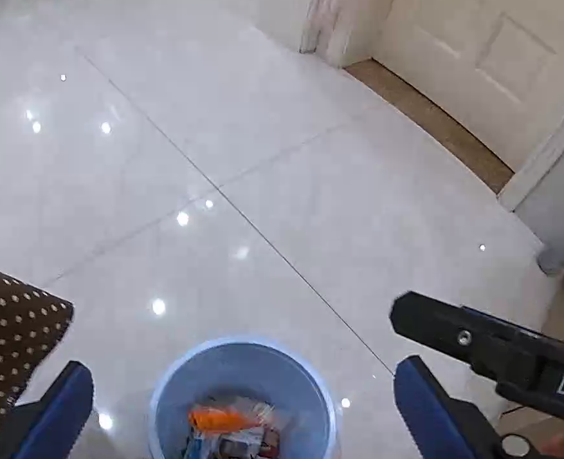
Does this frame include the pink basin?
no
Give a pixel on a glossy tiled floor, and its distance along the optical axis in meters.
x=110, y=159, 1.017 meters
